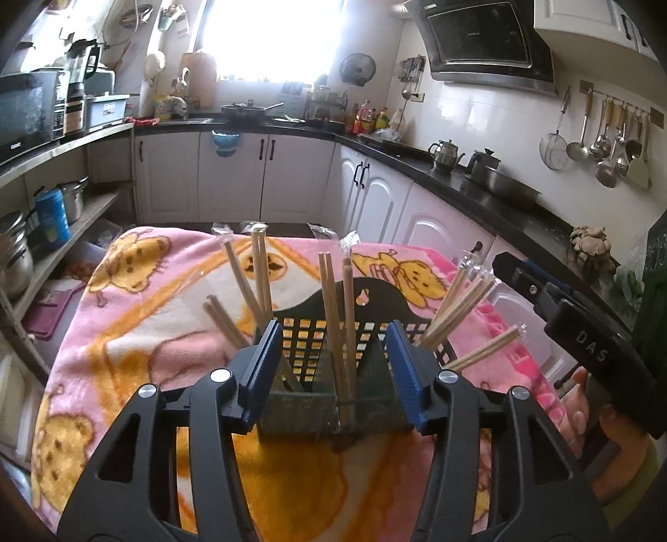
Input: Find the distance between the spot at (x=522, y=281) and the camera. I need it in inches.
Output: The spot at (x=522, y=281) sits about 5.1in away.
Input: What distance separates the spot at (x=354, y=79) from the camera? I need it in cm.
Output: 166.2cm from the camera.
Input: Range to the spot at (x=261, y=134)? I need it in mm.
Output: Its depth is about 1295mm.
